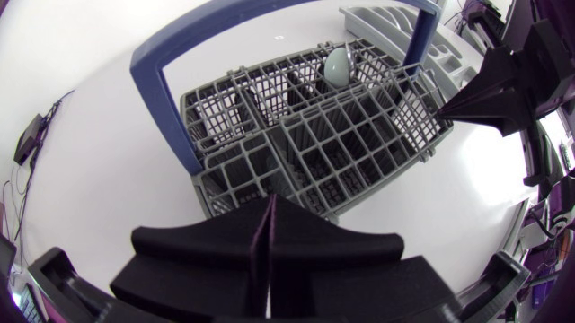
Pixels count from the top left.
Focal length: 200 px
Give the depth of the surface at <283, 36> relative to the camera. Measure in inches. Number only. 16.5
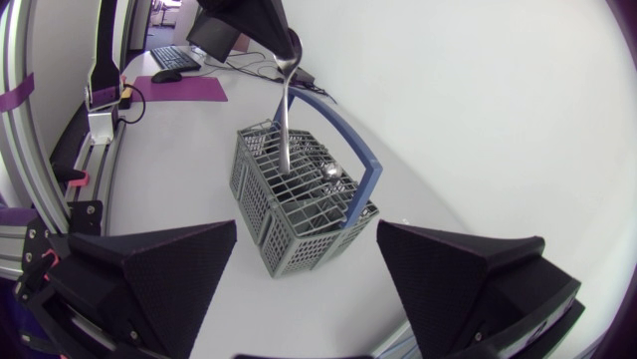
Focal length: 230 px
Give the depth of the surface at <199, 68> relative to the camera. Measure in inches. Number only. 33.6
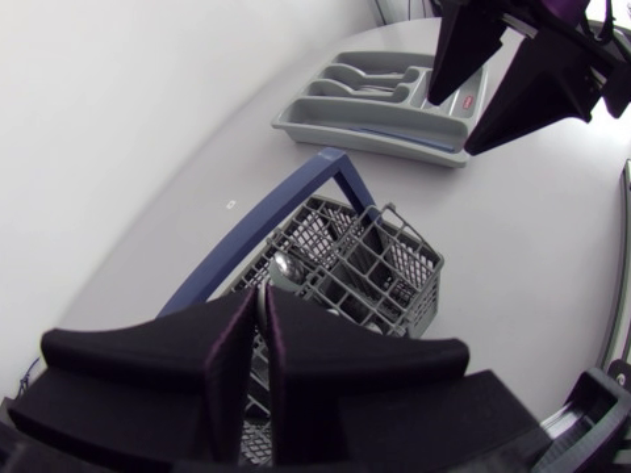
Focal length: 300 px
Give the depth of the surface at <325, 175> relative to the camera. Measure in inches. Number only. 6.9
